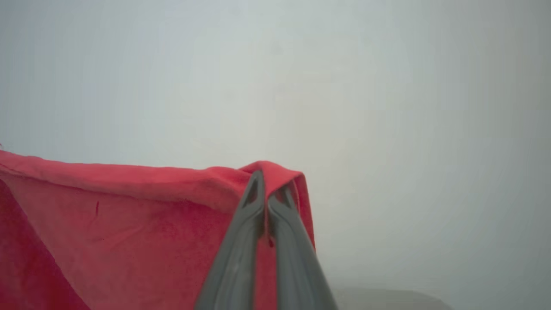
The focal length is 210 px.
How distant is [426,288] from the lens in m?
0.566

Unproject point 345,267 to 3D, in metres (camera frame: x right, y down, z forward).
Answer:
(0.199, 0.275, 0.601)

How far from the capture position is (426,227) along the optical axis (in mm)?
563

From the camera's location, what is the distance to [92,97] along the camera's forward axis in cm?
65.8

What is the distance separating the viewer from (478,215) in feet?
1.774

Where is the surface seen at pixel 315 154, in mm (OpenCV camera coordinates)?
(115, -50, 605)

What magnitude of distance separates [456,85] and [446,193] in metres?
0.287

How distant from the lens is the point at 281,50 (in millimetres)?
545

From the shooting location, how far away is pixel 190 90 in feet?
2.080

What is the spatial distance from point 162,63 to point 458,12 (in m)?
0.770

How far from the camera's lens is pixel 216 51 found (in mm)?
574

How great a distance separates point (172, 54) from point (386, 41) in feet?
1.893

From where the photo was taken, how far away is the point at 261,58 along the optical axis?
1.829 ft

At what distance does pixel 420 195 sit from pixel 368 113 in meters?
0.267

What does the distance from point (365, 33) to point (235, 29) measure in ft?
1.096

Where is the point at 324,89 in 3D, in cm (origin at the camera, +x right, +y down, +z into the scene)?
(13.8, -23.0, 59.0)

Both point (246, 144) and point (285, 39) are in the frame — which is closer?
point (285, 39)

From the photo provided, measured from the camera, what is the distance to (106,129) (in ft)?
2.326

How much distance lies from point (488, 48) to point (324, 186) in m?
0.511
